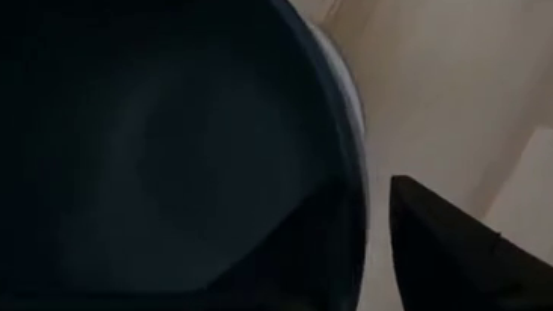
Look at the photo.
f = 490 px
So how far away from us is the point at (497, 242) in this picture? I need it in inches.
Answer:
2.8 in
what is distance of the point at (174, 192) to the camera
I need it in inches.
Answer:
7.5 in
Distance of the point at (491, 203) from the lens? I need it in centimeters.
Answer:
29.4 cm
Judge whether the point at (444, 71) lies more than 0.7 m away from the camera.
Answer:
no
